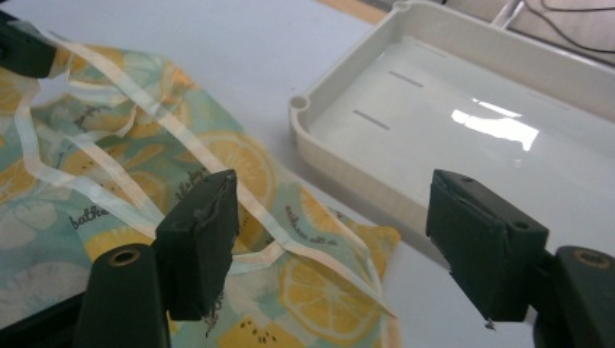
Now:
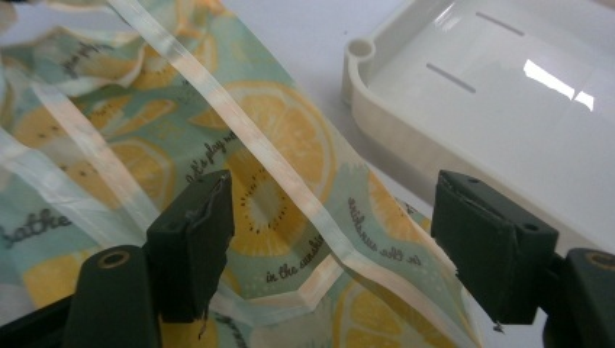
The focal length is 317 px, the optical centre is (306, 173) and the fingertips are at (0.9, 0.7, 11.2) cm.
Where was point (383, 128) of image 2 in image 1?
[319, 158]
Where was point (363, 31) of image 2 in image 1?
[300, 90]
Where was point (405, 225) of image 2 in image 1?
[328, 222]
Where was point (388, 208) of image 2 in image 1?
[315, 211]
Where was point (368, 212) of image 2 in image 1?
[301, 215]
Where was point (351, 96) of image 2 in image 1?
[296, 136]
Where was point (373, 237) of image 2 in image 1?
[304, 230]
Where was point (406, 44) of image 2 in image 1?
[337, 96]
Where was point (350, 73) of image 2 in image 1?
[292, 120]
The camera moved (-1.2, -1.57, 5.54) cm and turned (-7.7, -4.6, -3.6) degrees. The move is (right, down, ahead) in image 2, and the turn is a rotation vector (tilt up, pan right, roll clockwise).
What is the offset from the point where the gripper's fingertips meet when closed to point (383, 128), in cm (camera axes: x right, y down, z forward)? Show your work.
Same point in image 1: (319, 158)
Lens distortion: small
Corrected for the turn = (319, 158) rotated by (7.7, 4.6, 3.6) degrees = (347, 116)
Disparity in x = 347 - 383 = -36 px
Pixels from centre = 347 - 306 = 41 px
Depth = (focal length · move right - pixels from centre · move ahead) / disparity = (317 · (-1.2) - 41 · 5.54) / (-36) = (-380.4 - 227.14) / (-36) = -607.54 / (-36) = 16.9 cm
Right of the camera = (x - centre x) · depth / focal length = (383 - 306) · 16.9 / 317 = 4.1 cm
Down from the camera = (y - centre y) · depth / focal length = (128 - 173) · 16.9 / 317 = -2.4 cm
Offset = (right, down, depth) - fingertips = (4.1, -2.4, 16.9) - (0.9, 0.7, 11.2) = (3.2, -3.1, 5.7) cm
Between the fingers? no
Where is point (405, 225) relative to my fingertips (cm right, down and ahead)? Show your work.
Same point in image 1: (328, 222)
Lens distortion: small
Corrected for the turn = (328, 222) rotated by (7.7, 4.6, 3.6) degrees = (352, 181)
Disparity in x = 352 - 405 = -53 px
Pixels from centre = 352 - 306 = 46 px
Depth = (focal length · move right - pixels from centre · move ahead) / disparity = (317 · (-1.2) - 46 · 5.54) / (-53) = (-380.4 - 254.84) / (-53) = -635.24 / (-53) = 12.0 cm
Right of the camera = (x - centre x) · depth / focal length = (405 - 306) · 12.0 / 317 = 3.7 cm
Down from the camera = (y - centre y) · depth / focal length = (225 - 173) · 12.0 / 317 = 2.0 cm
Offset = (right, down, depth) - fingertips = (3.7, 2.0, 12.0) - (0.9, 0.7, 11.2) = (2.8, 1.3, 0.8) cm
Between the fingers? maybe
